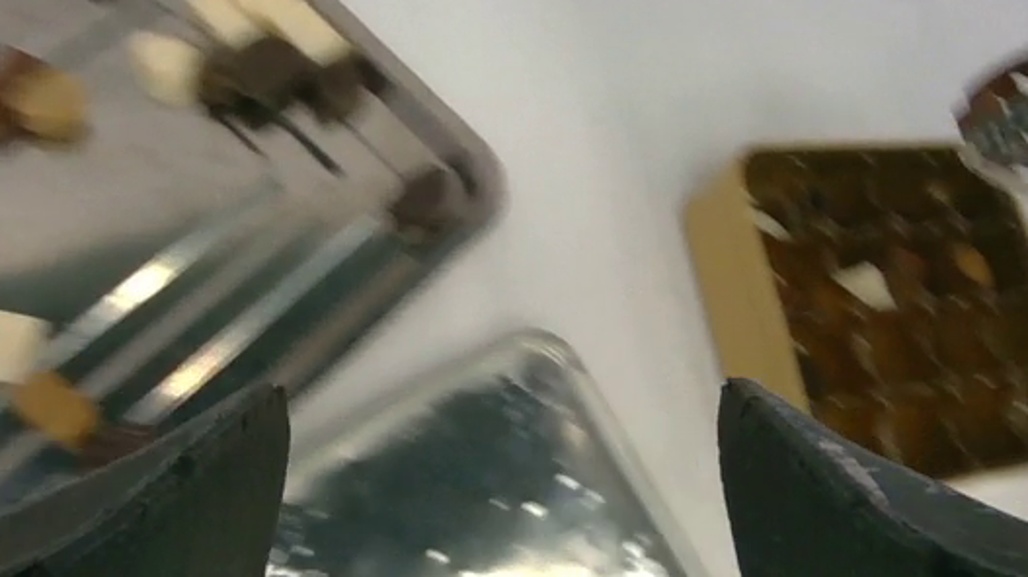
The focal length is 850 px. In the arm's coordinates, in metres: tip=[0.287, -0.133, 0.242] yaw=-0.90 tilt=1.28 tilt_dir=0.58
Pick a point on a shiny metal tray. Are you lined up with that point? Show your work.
Shiny metal tray: pixel (123, 207)
Going straight down, the gripper lands at: (339, 529)
Error right in the picture ≈ -0.105 m
Error up in the picture ≈ 0.135 m
Picture right, in the arm's axes = (cos(yaw), sin(yaw)) = (cos(-0.90), sin(-0.90)) = (0.622, -0.783)
Picture up, in the arm's axes = (-sin(yaw), cos(yaw)) = (0.783, 0.622)
Move = error right · picture right + error up · picture up = -0.105 · (0.622, -0.783) + 0.135 · (0.783, 0.622) = (0.040, 0.166) m
Goal = tip + move = (0.287, -0.133) + (0.040, 0.166) = (0.327, 0.033) m
Distance to move = √(0.040² + 0.166²) = 0.171 m
Lined up (within 0.02 m)? 0.171 ≥ 0.02, so no
